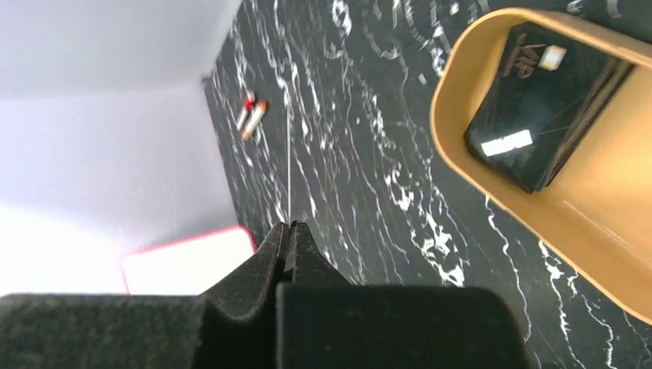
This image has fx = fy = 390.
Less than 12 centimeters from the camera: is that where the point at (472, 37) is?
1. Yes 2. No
2

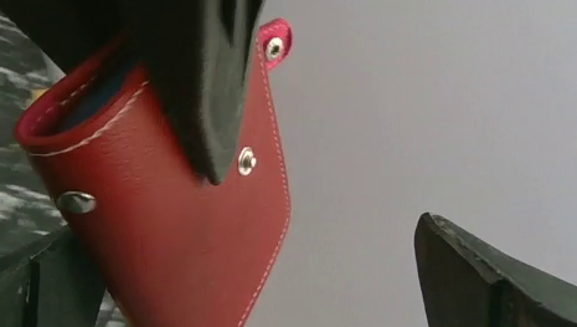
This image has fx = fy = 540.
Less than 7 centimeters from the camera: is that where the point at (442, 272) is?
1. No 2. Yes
1

